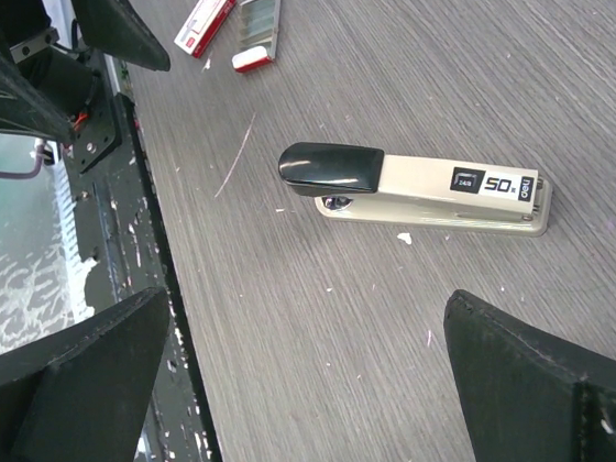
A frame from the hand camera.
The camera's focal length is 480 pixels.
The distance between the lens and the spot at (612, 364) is 8.7 cm.
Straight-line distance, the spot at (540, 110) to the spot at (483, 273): 10.2 cm.
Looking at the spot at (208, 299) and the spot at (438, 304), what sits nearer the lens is the spot at (438, 304).
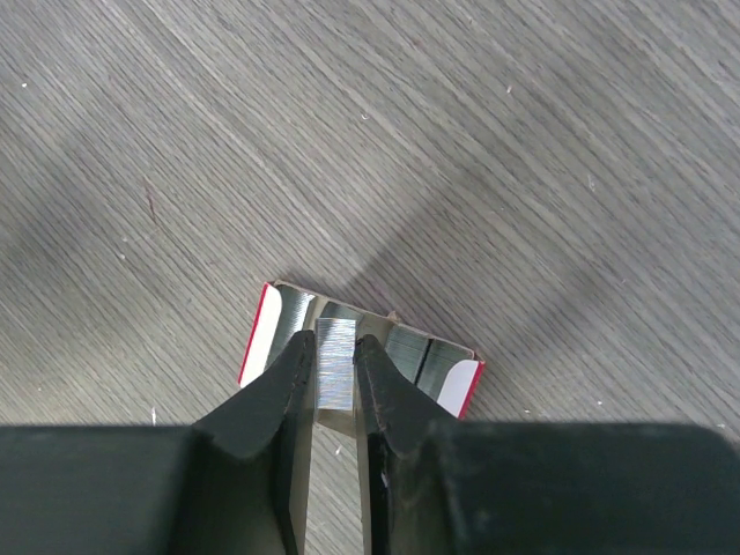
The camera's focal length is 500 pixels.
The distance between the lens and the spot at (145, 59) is 16.5 cm.
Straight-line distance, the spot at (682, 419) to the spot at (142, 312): 18.1 cm.
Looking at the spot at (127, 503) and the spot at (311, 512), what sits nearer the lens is the spot at (127, 503).
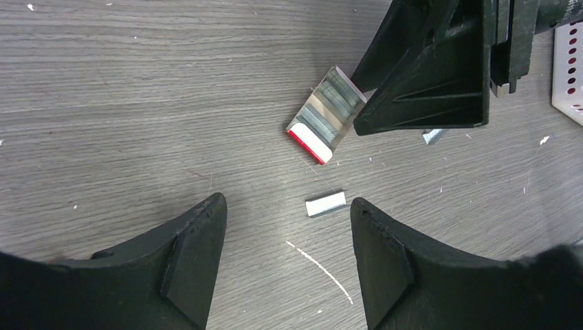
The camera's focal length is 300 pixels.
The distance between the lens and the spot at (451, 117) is 18.3 cm.
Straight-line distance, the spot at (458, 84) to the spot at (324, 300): 17.2 cm.
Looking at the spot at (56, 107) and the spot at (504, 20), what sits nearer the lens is the spot at (504, 20).
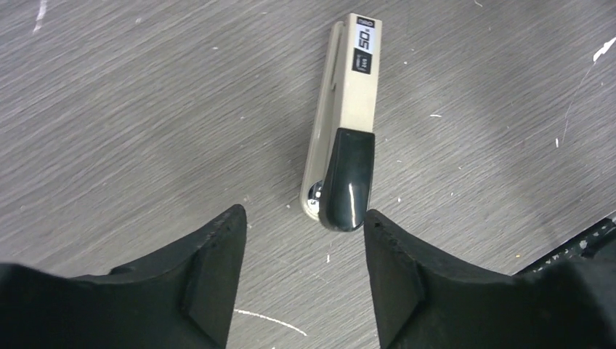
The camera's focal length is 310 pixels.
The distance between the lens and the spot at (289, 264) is 26.2 cm.
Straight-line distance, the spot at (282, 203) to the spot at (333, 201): 7.4 cm.
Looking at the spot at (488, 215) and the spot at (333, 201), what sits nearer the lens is the spot at (333, 201).
